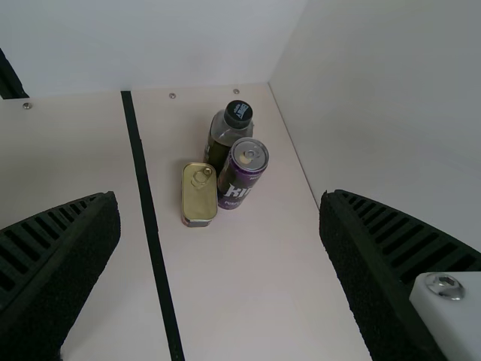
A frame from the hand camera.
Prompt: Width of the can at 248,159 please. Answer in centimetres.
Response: 5 cm

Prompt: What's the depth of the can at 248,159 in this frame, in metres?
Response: 0.41 m

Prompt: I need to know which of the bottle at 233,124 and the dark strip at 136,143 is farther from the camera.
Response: the dark strip

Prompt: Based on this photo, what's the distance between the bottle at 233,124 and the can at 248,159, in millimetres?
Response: 57 mm

